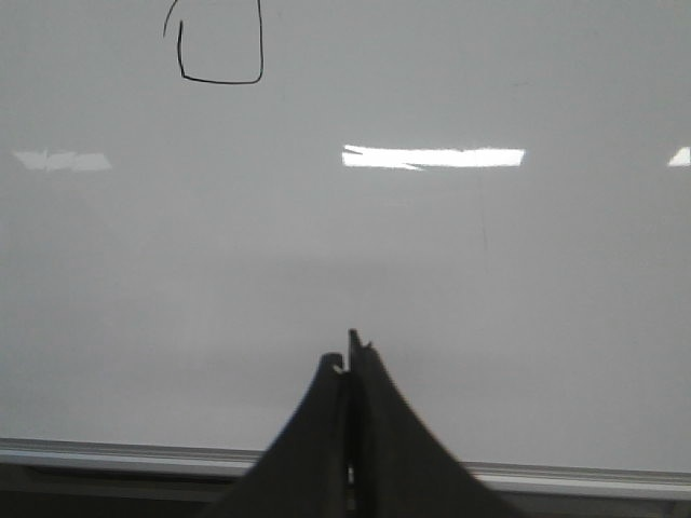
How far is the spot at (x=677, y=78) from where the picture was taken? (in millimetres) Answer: Estimated at 324 mm.
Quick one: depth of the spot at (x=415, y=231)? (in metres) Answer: Approximately 0.341 m.
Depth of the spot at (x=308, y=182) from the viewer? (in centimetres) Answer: Its depth is about 34.7 cm.
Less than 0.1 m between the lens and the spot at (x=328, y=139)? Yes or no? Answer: no
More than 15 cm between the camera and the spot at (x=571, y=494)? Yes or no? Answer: yes
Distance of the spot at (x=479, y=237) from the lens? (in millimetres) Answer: I'd estimate 338 mm.
